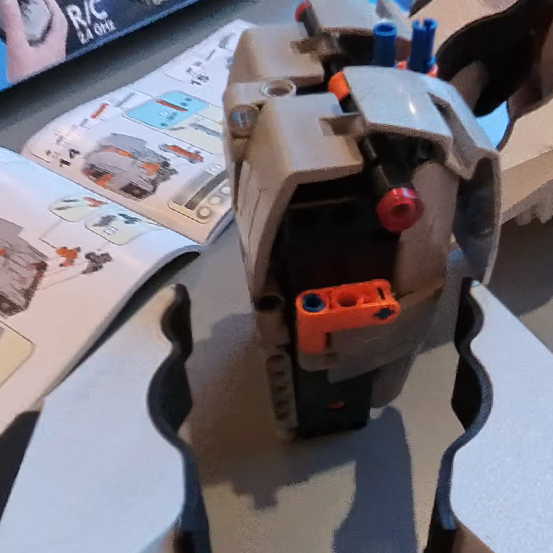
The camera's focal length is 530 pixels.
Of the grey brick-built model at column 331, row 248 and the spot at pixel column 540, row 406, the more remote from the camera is the grey brick-built model at column 331, row 248.
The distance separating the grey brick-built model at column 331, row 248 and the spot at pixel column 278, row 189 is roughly 0.020 m.
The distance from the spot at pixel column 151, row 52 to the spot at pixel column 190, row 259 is 0.189 m.
